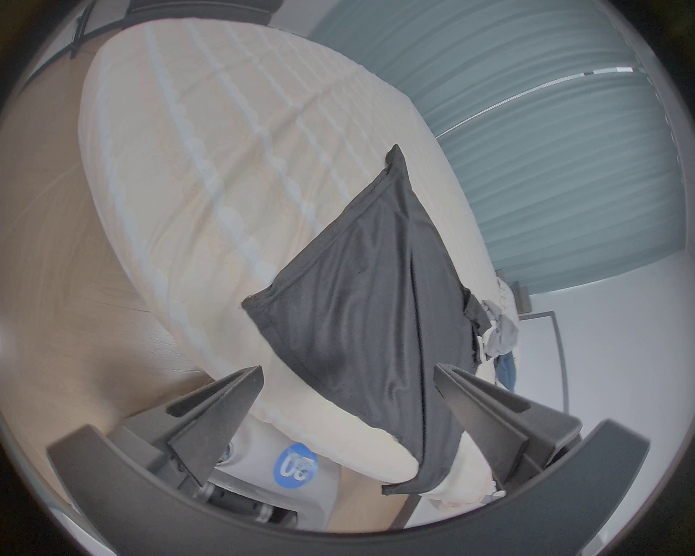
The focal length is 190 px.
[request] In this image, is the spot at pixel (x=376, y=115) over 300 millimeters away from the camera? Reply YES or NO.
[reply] YES
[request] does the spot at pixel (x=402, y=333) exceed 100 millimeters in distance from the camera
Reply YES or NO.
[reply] YES
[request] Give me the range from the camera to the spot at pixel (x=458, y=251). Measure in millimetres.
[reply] 529 millimeters
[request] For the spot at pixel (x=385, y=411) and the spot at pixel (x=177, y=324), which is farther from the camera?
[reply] the spot at pixel (x=385, y=411)
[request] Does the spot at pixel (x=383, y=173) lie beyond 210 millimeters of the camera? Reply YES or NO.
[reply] YES
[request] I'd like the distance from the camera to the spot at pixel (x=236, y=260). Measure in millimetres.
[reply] 130 millimeters
